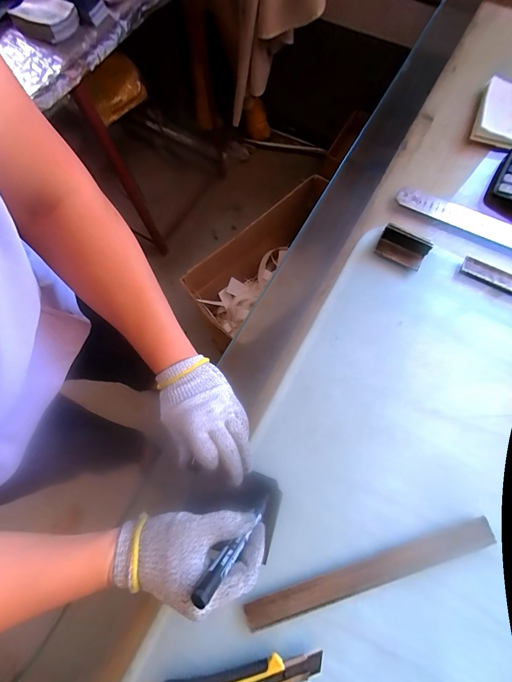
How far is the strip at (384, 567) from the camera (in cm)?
34.9
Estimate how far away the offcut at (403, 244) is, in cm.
46.9
